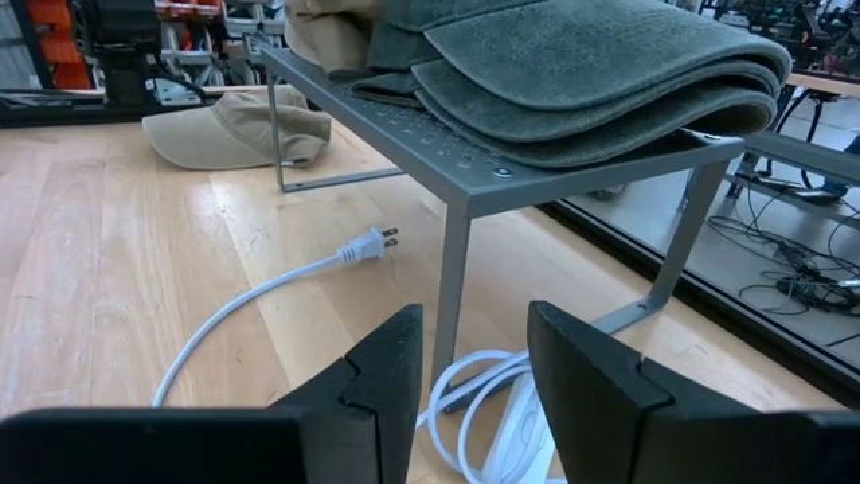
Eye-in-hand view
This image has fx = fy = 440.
The side of the gripper that the plug at (x=368, y=246) is on is the left.
Pointing the TCP at the metal rack at (x=485, y=186) means moving it in the image up.
To bring the tool in line with the metal rack at (x=485, y=186), nudge it right.
The forward offset of the plug at (x=368, y=246) from the gripper's fingertips along the gripper's axis is nine inches.
